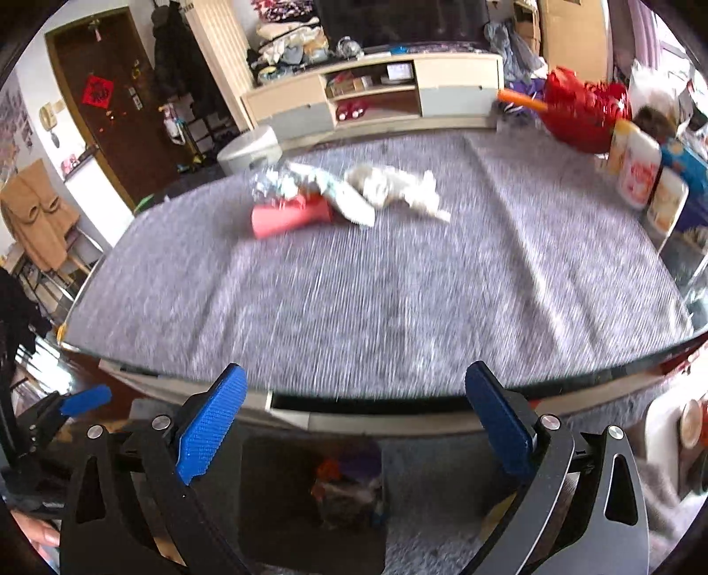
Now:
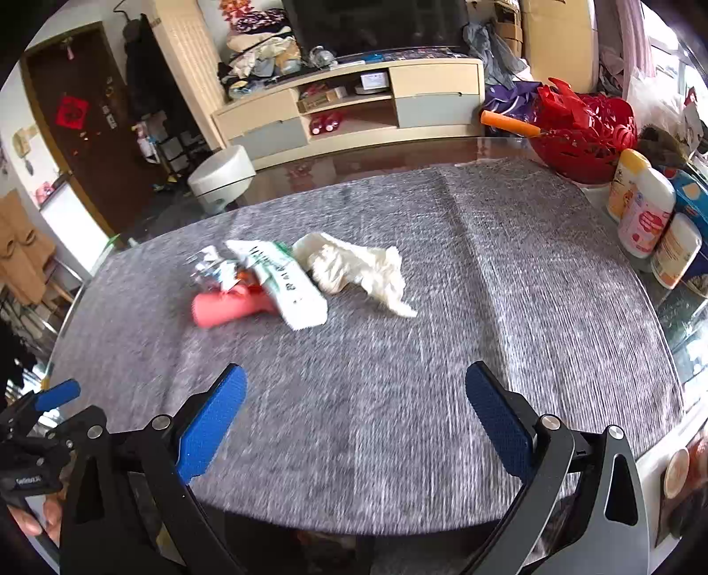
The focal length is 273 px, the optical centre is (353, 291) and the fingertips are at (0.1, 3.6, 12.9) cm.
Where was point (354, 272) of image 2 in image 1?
[398, 189]
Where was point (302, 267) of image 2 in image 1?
[353, 187]
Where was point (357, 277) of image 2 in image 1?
[400, 193]
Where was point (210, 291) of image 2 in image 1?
[269, 204]
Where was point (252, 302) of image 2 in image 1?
[309, 211]
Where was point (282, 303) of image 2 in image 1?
[340, 203]
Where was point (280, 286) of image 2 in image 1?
[338, 193]
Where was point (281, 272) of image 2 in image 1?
[337, 185]
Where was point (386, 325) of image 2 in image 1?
[425, 226]
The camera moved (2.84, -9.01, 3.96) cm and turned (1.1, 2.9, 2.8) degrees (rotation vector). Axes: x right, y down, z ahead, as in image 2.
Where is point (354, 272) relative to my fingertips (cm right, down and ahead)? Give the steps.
Match in image 1: (398, 189)
Lens distortion: too large to triangulate
Depth by eye ≈ 24.3 cm
Right of the camera = (x - centre x) × depth / focal length = (354 - 353) × 24.3 / 273 = 0.1 cm
Down from the camera = (y - centre y) × depth / focal length = (272 - 291) × 24.3 / 273 = -1.7 cm
From the fingertips = (right, down, depth) - fingertips = (0.1, -1.7, 24.3) - (0.1, 3.6, 12.9) = (0.0, -5.3, 11.4) cm
Between the fingers? no
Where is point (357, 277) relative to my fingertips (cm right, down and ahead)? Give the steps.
Match in image 1: (400, 193)
Lens distortion: too large to triangulate
Depth by eye ≈ 24.0 cm
Right of the camera = (x - centre x) × depth / focal length = (357 - 353) × 24.0 / 273 = 0.4 cm
Down from the camera = (y - centre y) × depth / focal length = (277 - 291) × 24.0 / 273 = -1.2 cm
From the fingertips = (right, down, depth) - fingertips = (0.4, -1.2, 24.0) - (0.1, 3.6, 12.9) = (0.3, -4.8, 11.1) cm
Between the fingers? no
